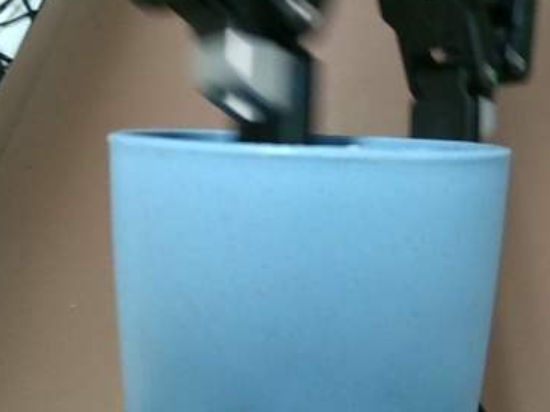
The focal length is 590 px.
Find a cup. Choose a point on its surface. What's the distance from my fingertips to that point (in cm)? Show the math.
Where the fingertips would meet: pixel (314, 399), depth ~ 16.4 cm
Cup: pixel (310, 325), depth ~ 8.8 cm
Ahead = object depth - fingertip depth = 8.8 - 16.4 = -7.6 cm
Right of the fingertips ~ 0.4 cm
Down from the fingertips ~ -4.0 cm
Distance = sqrt(ahead**2 + right**2 + down**2) = sqrt((-7.6)**2 + 0.4**2 + (-4.0)**2) = 8.6 cm
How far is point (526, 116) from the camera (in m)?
0.608
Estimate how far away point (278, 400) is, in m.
0.089
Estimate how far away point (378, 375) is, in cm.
9.3
